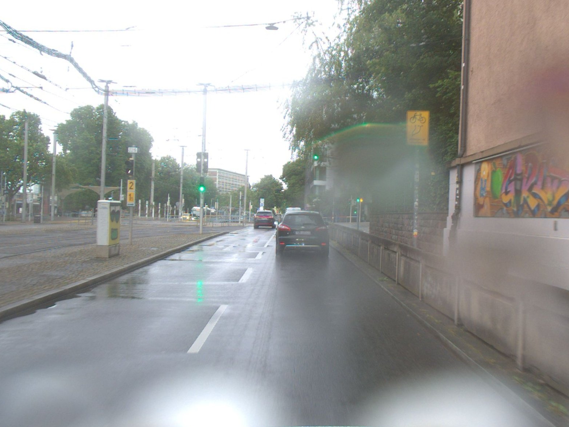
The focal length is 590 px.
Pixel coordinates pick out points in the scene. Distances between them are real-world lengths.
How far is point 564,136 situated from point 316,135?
898 inches

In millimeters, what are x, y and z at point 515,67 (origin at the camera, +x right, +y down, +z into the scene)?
(4569, -2749, 11476)

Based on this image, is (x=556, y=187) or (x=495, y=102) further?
(x=495, y=102)

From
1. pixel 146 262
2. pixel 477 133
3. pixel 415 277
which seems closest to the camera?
pixel 415 277

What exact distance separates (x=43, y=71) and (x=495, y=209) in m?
17.2

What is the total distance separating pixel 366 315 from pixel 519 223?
390 cm

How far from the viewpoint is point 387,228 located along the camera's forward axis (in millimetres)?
27393

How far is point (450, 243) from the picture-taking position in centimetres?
1523

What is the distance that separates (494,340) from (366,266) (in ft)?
30.9

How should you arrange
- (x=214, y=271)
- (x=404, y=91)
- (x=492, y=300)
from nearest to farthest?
(x=492, y=300), (x=214, y=271), (x=404, y=91)

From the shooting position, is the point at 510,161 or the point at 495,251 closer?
the point at 510,161

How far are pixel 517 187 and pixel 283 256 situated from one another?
920 centimetres

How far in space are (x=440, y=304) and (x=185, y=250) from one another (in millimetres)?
14879

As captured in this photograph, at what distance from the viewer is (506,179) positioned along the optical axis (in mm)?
11518

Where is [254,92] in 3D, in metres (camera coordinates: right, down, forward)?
(-1.31, -5.11, 26.31)

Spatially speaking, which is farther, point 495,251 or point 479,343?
point 495,251

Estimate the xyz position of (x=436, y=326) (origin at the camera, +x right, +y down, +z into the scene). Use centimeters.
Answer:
(196, 139, 752)

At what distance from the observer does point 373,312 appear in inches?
354

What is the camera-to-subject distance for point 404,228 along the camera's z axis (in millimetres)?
23097

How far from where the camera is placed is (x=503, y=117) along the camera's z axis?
12.1m

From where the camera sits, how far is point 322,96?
3260cm

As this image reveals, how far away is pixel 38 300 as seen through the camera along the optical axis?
30.8 ft

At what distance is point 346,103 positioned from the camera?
3017 centimetres
